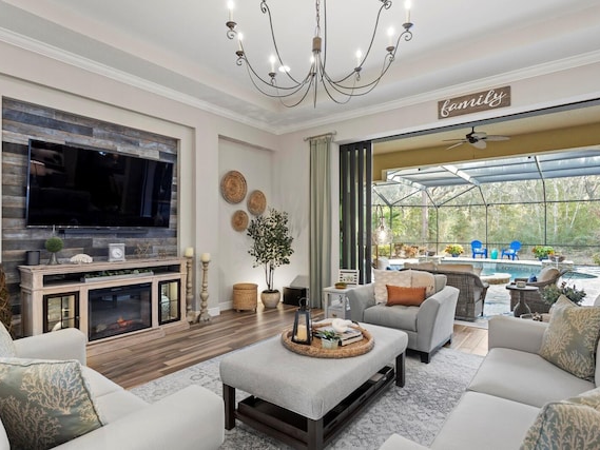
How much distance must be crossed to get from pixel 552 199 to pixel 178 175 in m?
11.5

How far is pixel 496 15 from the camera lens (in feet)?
11.0

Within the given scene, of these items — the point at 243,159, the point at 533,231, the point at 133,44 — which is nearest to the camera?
the point at 133,44

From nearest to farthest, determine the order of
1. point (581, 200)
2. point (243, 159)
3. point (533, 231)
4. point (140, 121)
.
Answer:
1. point (140, 121)
2. point (243, 159)
3. point (581, 200)
4. point (533, 231)

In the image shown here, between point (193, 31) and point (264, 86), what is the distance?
1.47 m

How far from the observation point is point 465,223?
39.0 ft

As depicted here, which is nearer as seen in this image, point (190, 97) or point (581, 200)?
point (190, 97)

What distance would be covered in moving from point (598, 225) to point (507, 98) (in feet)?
27.0

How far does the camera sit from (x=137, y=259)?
166 inches

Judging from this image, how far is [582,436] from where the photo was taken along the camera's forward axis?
90 centimetres

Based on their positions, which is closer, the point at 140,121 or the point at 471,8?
the point at 471,8

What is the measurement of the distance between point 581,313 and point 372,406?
142 centimetres

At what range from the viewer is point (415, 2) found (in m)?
3.18

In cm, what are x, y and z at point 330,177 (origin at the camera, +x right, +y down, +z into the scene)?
(48, -74, 567)

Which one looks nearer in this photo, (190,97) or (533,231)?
(190,97)

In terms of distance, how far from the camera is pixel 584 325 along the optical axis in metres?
2.01

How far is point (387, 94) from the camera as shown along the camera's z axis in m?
4.70

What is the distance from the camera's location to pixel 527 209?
10.9 meters

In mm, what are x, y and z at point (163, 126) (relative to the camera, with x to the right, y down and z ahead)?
(-1768, -1275, 4709)

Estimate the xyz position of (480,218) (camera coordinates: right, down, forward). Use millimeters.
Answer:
(5802, -205, 11648)

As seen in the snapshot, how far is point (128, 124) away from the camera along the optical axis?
4323 millimetres

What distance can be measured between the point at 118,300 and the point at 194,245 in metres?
1.34

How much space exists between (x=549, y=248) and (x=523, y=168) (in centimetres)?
298
